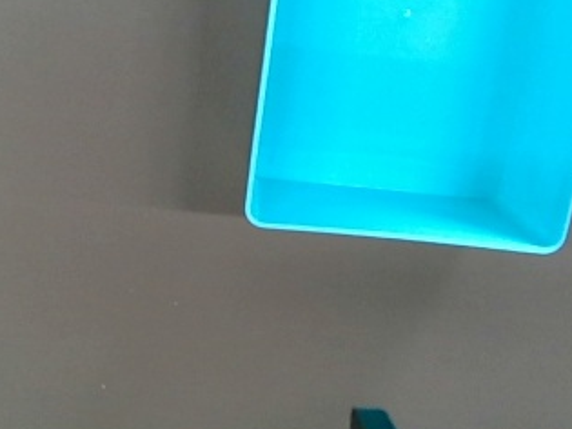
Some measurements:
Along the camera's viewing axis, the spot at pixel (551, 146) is 56.2cm out.
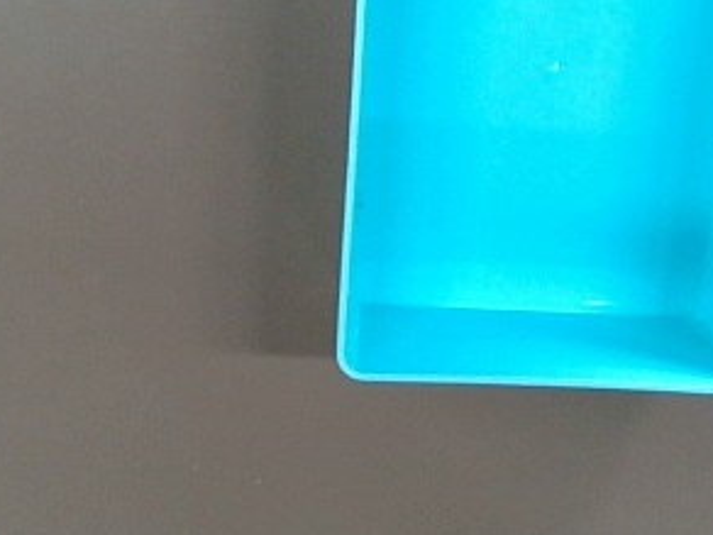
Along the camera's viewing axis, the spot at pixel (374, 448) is 62.1cm out.
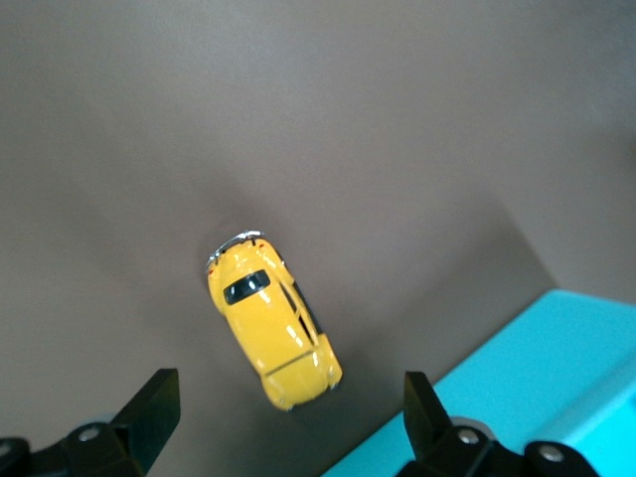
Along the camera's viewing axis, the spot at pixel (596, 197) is 26.0cm out.
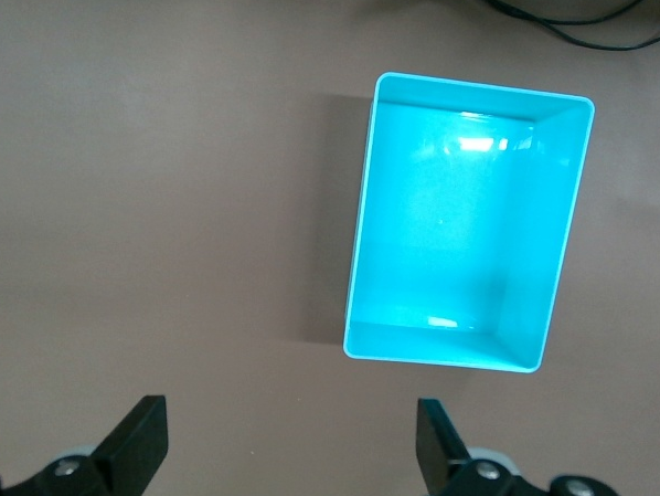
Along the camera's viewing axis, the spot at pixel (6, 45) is 52.2cm out.
